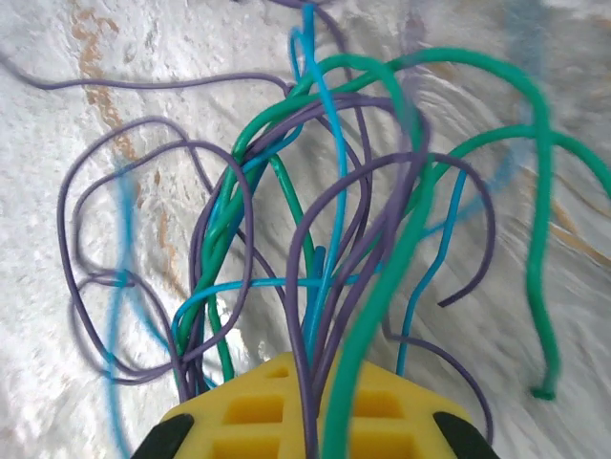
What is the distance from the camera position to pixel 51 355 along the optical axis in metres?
0.139

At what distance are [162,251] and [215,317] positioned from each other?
0.033 meters

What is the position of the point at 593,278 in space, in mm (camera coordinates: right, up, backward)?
(74, -13, -96)

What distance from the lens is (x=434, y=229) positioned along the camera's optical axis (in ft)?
0.346

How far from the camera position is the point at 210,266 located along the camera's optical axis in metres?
0.101

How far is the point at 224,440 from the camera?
5.9 centimetres

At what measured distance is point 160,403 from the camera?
12.7cm

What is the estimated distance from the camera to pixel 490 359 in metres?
0.101

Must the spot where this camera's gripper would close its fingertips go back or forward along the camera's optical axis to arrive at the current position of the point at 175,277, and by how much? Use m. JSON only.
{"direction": "forward", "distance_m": 0.033}

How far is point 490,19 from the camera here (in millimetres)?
103

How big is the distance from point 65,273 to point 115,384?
0.045 metres

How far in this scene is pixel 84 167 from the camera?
0.137 metres

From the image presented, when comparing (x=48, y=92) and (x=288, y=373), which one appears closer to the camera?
(x=288, y=373)

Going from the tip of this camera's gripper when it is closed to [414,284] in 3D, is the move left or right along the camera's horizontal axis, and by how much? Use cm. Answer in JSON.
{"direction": "right", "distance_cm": 3.0}

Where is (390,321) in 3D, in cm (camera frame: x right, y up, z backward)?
(2.4, -2.7, -10.8)

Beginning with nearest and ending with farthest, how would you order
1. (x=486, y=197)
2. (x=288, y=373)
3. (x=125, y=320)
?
(x=288, y=373), (x=486, y=197), (x=125, y=320)

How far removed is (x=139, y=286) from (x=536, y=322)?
0.124 meters

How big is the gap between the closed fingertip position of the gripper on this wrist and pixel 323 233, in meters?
0.040

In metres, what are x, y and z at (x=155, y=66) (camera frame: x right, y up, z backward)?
(-0.054, 0.058, -0.131)

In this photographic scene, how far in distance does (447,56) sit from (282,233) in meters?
0.071

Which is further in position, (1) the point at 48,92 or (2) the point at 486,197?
(1) the point at 48,92

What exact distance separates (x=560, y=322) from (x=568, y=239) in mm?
22

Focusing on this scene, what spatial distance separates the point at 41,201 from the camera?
0.466ft

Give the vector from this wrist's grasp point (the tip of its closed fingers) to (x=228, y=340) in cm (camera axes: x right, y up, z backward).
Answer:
(-2.6, -0.1, -2.7)

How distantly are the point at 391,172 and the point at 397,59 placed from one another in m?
0.033

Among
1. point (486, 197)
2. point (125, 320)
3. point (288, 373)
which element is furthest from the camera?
point (125, 320)

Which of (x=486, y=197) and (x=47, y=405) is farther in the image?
(x=47, y=405)
